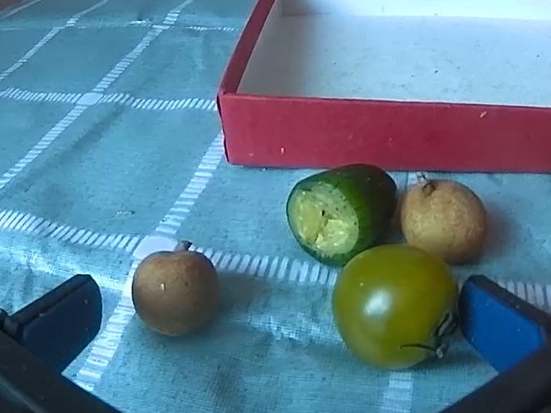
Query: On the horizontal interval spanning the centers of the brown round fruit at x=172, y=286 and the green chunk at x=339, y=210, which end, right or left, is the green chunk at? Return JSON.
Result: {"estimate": "right"}
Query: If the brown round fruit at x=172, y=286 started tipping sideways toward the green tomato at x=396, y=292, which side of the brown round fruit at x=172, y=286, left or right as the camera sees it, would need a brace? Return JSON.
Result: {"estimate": "right"}
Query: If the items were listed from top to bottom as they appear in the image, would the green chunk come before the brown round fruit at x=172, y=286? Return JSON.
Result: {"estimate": "yes"}
